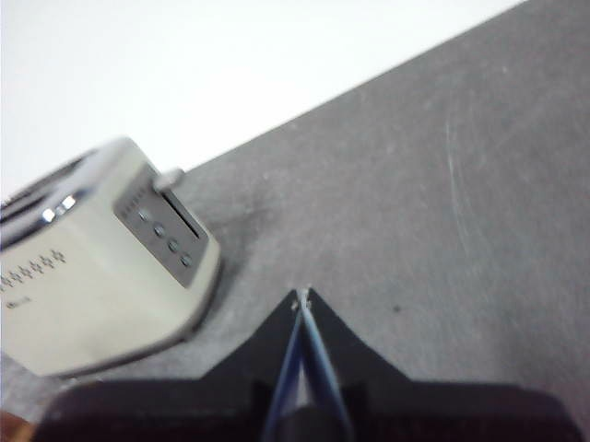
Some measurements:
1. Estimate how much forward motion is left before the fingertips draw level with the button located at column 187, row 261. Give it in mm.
272 mm more.
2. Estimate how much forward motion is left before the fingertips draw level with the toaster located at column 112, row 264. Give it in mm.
215 mm more.
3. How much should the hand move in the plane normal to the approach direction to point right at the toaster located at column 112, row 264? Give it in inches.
In the gripper frame, pointing the fingers straight at the toaster located at column 112, row 264 calls for a shift of 6.4 in to the left and 3.7 in down.
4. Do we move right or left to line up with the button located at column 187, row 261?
The button located at column 187, row 261? left.
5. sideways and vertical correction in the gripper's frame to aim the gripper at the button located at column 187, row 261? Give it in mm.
Aligning the claw with the button located at column 187, row 261 in the end effector's frame takes 116 mm to the left and 120 mm down.
